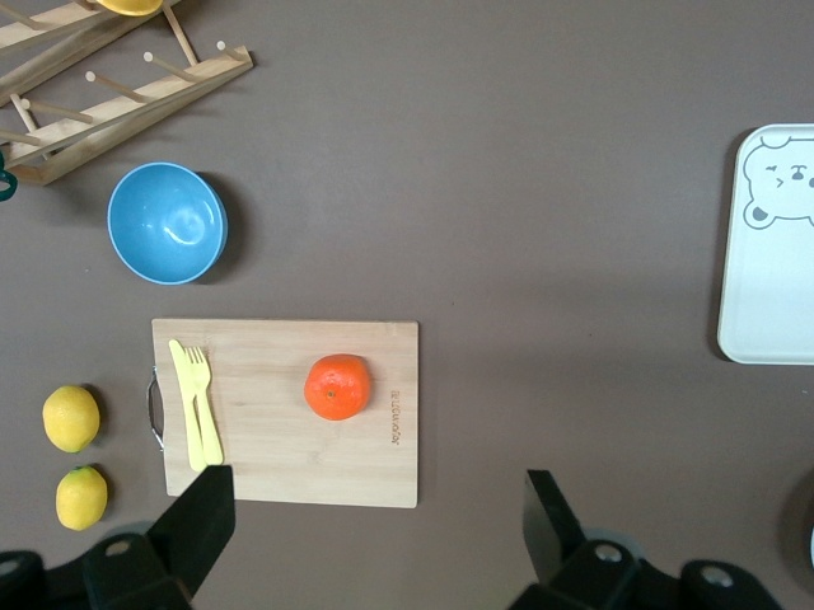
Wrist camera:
### From the wooden board seen at (289, 454) to the orange seen at (337, 384): what is the 3D move in camera-relative left/right, up/down and forward/back?
right by 0.073 metres, up by 0.101 metres, back by 0.079 metres

### Hey, can you tell me if the orange seen at (337, 384) is wider than 0.1 metres?
no

